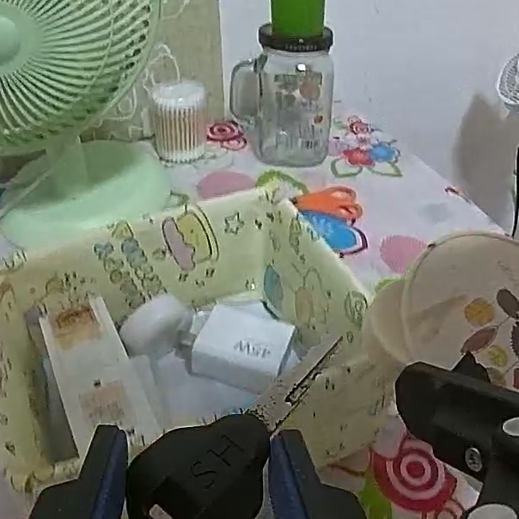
Is the cotton-swab jar a place that the yellow patterned box located at (50, 289) reaches by moving closer to the camera or farther from the camera?
farther

The container located at (505, 323) is staying where it is; to get the green desk fan there, must it go farther from the camera or closer to it?
closer

To bring the cotton-swab jar over to the white charger block located at (243, 349), does the robot need to move it down or up in the image?
down

Taking the black-headed key as reference, does the green desk fan lie to the right or left of it in the picture?
left

